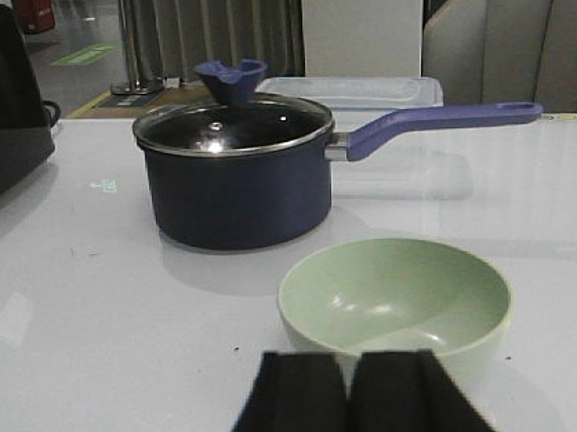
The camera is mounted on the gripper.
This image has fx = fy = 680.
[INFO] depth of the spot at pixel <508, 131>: 32.3 in
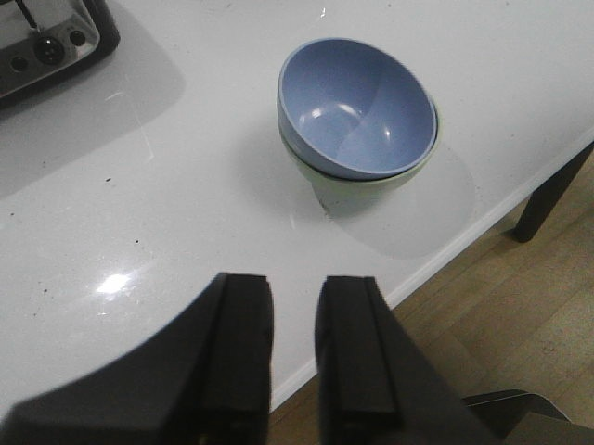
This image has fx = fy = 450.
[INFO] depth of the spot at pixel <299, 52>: 14.5 in
